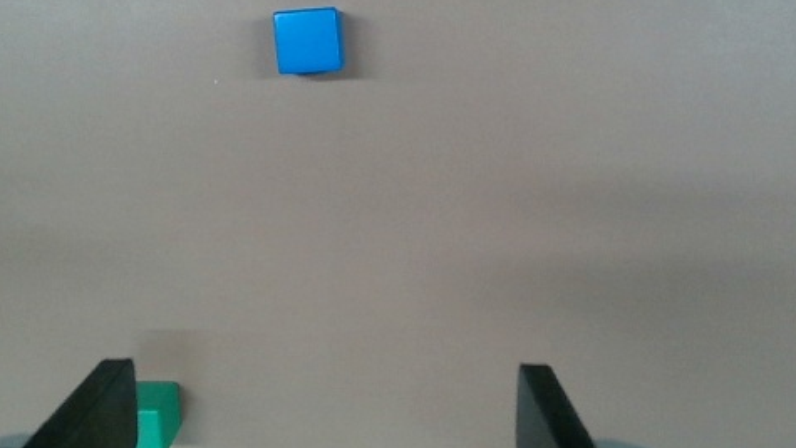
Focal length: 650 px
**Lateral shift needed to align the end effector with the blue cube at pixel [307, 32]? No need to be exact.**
left 4 centimeters

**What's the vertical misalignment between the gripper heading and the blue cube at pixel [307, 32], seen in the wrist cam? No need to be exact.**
up 11 centimeters

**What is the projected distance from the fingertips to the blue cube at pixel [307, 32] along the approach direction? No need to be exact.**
36 centimeters

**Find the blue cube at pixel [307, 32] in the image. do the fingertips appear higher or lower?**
lower

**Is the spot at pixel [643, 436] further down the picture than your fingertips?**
yes

